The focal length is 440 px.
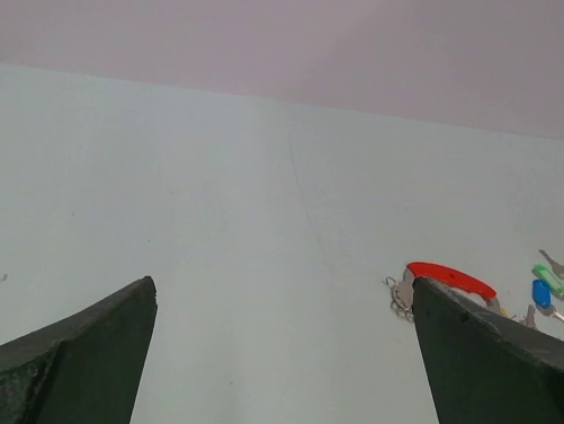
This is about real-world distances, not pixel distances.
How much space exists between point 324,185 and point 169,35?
31.4cm

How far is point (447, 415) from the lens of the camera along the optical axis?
11.7cm

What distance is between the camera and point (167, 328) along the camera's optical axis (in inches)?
16.56

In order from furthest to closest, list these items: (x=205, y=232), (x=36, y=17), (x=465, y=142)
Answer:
(x=465, y=142)
(x=36, y=17)
(x=205, y=232)

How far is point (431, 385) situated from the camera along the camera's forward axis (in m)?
0.13

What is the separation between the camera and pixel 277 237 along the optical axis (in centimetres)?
53.5

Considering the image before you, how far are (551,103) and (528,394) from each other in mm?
908

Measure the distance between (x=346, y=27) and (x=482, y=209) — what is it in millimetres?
345

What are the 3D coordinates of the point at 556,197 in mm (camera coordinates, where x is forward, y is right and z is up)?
(740, 469, 24)

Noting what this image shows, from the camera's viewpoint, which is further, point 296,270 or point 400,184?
point 400,184

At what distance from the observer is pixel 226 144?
633 millimetres

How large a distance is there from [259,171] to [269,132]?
0.10 metres

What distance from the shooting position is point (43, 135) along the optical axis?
0.56 m

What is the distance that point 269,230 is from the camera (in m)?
0.54

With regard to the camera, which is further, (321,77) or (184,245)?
(321,77)

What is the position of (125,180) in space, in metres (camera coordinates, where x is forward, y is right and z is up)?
(0.541, -0.191, 0.037)

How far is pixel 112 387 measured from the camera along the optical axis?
0.11 meters

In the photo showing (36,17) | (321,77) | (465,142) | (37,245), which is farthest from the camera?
(465,142)

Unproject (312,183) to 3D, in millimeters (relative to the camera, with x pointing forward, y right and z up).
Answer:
(619, 43, 39)

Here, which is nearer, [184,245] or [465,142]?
[184,245]

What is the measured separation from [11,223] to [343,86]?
530mm

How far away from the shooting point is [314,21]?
663 mm

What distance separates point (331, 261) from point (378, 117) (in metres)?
0.36
